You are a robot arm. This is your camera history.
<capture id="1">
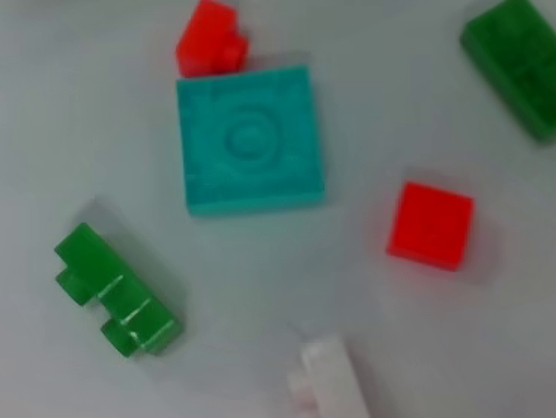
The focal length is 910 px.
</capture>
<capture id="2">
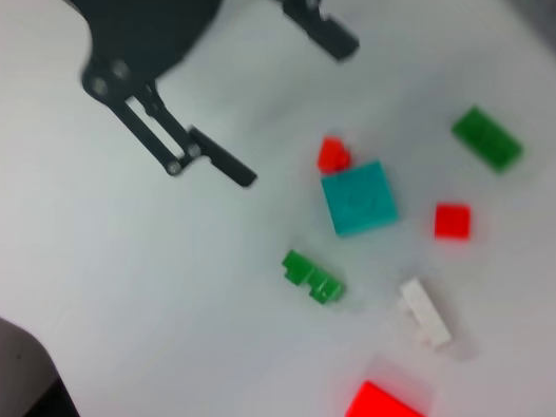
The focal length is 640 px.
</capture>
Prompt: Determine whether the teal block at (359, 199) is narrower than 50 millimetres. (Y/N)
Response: Y

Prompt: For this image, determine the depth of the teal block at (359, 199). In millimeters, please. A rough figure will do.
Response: 319

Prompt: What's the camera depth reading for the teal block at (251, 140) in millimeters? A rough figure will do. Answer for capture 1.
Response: 212

